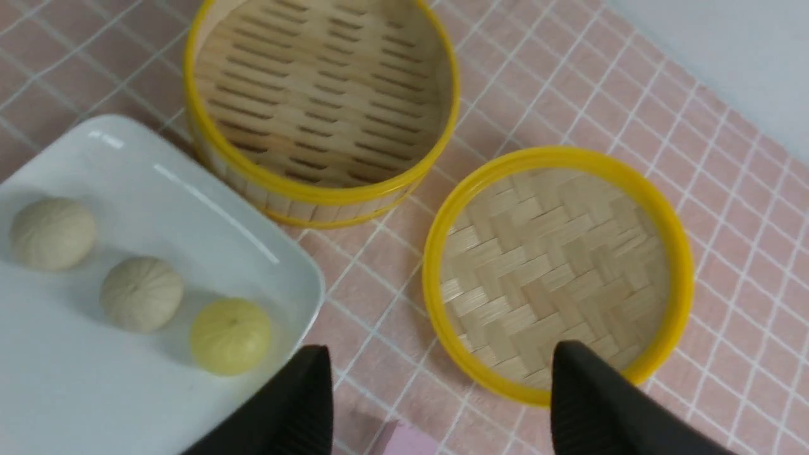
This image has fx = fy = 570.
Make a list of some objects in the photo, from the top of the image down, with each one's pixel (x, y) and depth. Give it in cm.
bamboo steamer basket: [320, 114], 49.4 cm
beige round dumpling: [48, 234], 39.1 cm
bamboo steamer basket: [536, 249], 51.7 cm
beige round dumpling: [139, 294], 39.3 cm
yellow-green round dumpling: [229, 337], 40.0 cm
white tray: [72, 382], 40.0 cm

